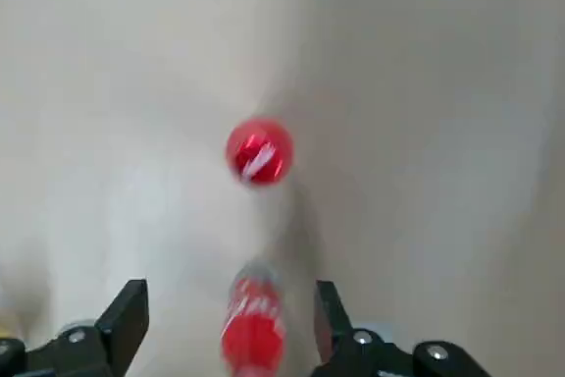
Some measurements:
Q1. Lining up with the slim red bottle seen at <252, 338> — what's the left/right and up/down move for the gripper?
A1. Right 6 millimeters / down 79 millimeters.

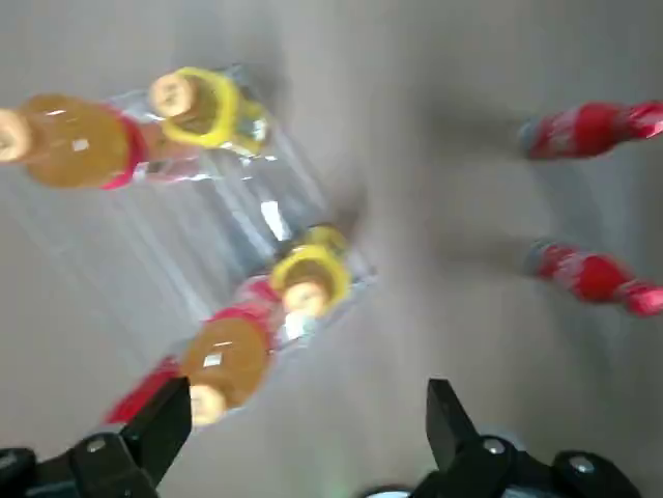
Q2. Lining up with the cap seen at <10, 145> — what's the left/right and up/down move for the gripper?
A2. Left 175 millimeters / up 103 millimeters.

